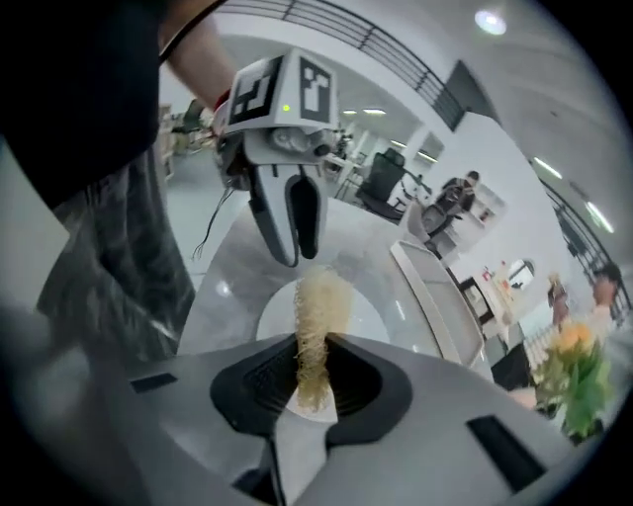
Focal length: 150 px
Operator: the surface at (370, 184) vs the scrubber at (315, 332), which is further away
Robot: the surface at (370, 184)
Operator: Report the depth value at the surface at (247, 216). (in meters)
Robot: 0.215 meters
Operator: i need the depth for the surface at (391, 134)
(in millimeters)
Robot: 3116 millimeters
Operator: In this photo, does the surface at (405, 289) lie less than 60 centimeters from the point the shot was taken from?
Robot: yes
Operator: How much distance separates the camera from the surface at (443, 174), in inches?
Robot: 98.9 inches
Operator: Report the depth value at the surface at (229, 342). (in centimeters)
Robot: 10.5 centimeters
